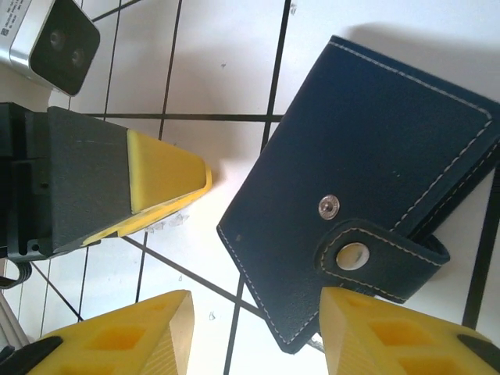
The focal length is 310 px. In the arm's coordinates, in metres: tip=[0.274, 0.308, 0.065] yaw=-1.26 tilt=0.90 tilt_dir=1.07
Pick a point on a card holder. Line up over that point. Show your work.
Card holder: at (380, 144)
Where the gripper would land: (306, 291)
Offset right in the image ≈ 0.030 m
Offset up in the image ≈ 0.049 m
Image right, in the arm's axes = (cos(yaw), sin(yaw)) = (cos(-1.26), sin(-1.26)) = (0.306, -0.952)
Image up, in the arm's axes = (-sin(yaw), cos(yaw)) = (0.952, 0.306)
Move = offset right × image right + offset up × image up = 0.030 × (0.306, -0.952) + 0.049 × (0.952, 0.306) = (0.056, -0.014) m
Target = tip + move = (0.274, 0.308) + (0.056, -0.014) = (0.330, 0.294) m
Distance to move = √(0.056² + (-0.014)²) = 0.058 m
Lined up already (within 0.02 m)? 0.058 ≥ 0.02, so no
